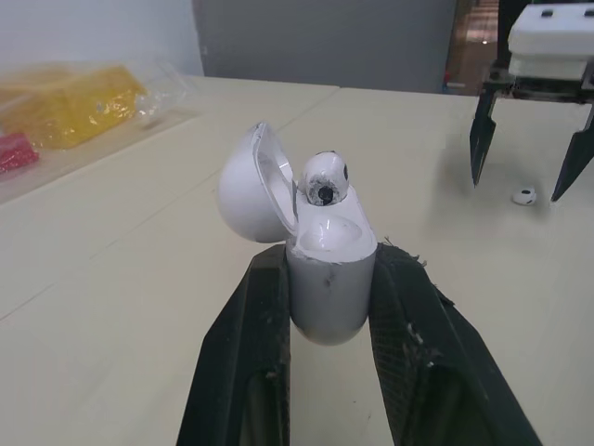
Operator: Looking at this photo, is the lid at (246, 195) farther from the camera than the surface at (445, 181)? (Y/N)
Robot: N
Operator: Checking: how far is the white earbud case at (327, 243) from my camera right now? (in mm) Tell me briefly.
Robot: The white earbud case at (327, 243) sits about 76 mm away.
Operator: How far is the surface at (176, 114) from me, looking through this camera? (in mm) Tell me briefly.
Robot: Roughly 552 mm from the viewpoint.
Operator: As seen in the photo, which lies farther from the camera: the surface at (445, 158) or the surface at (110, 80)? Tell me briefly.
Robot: The surface at (110, 80) is farther.
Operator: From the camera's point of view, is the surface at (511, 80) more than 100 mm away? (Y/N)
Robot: Y
